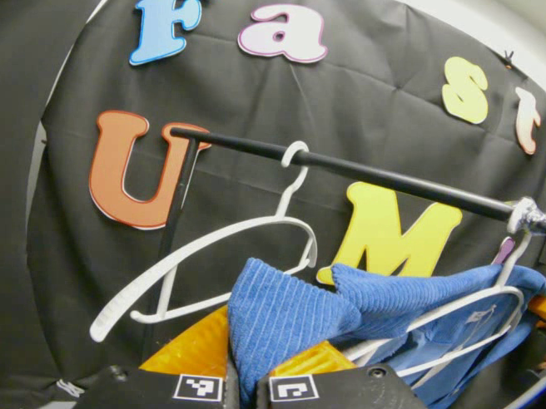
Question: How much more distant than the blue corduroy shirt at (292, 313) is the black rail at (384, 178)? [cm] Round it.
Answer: 11

